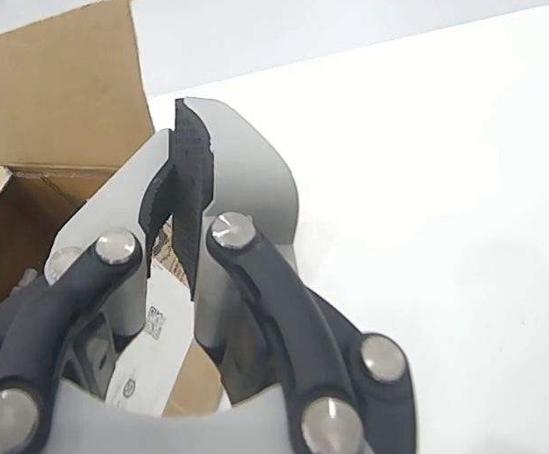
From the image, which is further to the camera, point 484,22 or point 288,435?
point 484,22

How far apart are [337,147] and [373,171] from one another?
48mm

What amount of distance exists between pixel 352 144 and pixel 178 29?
179.6 centimetres

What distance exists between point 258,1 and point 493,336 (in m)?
1.797

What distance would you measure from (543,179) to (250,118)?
291 millimetres

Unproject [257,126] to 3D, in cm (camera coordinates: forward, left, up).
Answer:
(50.0, 2.2, 11.5)

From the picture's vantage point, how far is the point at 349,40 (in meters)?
1.423

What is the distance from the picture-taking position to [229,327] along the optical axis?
0.094 m

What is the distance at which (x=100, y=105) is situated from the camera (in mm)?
286

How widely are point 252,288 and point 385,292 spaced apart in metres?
0.295

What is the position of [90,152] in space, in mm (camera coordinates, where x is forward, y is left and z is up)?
(311, 144, 54)

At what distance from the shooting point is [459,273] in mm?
350

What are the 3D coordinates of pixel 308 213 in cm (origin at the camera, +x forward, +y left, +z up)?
(42.0, -2.8, 1.2)

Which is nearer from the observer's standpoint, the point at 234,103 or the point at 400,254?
the point at 400,254

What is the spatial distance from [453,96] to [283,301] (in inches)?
15.81

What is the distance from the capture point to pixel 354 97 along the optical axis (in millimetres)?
466

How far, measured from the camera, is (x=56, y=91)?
0.288m

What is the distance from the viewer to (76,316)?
7.3cm

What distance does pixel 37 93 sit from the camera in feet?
0.963

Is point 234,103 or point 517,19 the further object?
point 234,103

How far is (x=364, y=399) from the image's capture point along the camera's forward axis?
0.246 feet

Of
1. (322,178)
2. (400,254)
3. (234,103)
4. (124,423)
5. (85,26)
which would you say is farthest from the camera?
(234,103)

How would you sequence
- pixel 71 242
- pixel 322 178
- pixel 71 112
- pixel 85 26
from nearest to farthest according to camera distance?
pixel 71 242 < pixel 85 26 < pixel 71 112 < pixel 322 178
